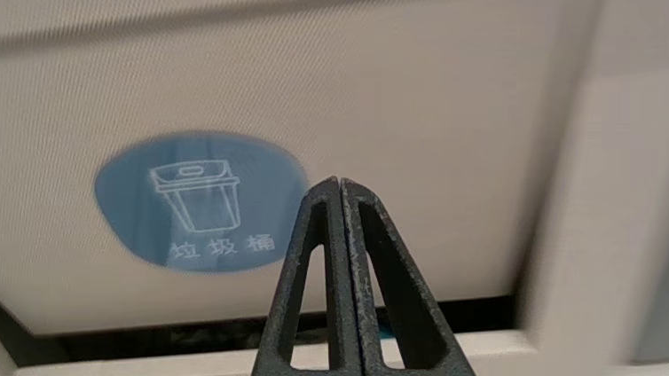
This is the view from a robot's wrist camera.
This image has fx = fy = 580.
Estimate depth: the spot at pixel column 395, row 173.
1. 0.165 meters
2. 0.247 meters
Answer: 2
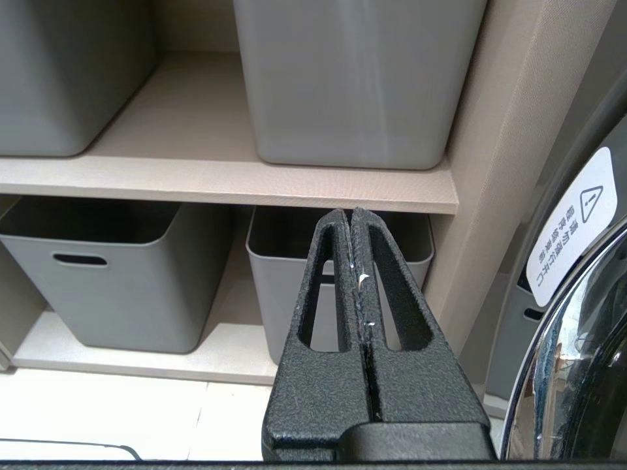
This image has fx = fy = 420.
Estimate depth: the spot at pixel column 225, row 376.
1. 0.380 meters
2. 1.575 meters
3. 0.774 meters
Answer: 3
